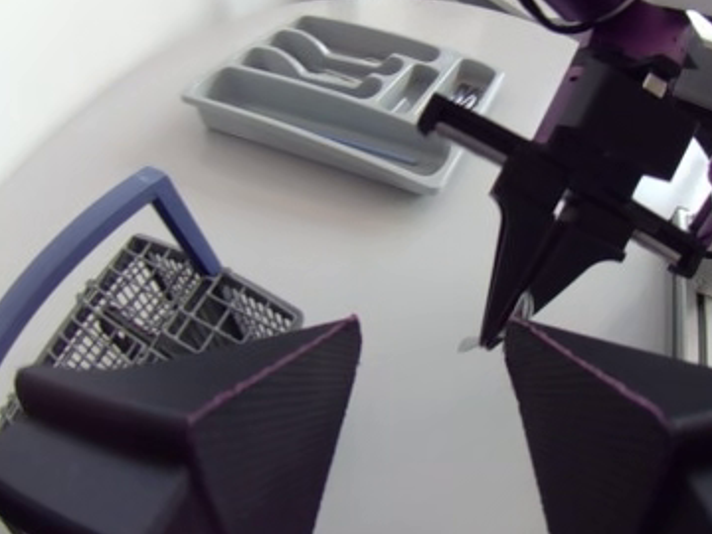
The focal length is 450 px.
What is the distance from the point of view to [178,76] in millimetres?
673

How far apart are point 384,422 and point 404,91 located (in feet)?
1.385

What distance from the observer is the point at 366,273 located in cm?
41.7

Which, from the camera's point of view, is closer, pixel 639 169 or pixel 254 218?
pixel 639 169

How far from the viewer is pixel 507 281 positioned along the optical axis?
202 millimetres

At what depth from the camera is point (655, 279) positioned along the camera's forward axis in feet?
1.270

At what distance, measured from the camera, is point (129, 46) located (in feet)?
2.267

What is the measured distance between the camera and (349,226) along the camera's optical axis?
452 millimetres

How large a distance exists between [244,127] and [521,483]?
471mm

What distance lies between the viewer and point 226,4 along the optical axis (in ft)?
2.848

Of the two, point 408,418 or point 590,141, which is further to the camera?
point 408,418

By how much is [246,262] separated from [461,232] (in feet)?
0.709

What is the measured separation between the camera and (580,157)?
173 millimetres

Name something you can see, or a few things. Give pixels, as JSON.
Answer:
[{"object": "tray", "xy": [339, 82]}]

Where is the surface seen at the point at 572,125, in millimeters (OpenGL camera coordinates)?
(79, 52, -146)

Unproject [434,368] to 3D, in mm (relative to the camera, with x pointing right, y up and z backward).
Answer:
(61, -84, -356)

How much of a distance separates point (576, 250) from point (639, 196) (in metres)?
0.368

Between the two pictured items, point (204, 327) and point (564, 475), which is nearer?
point (564, 475)
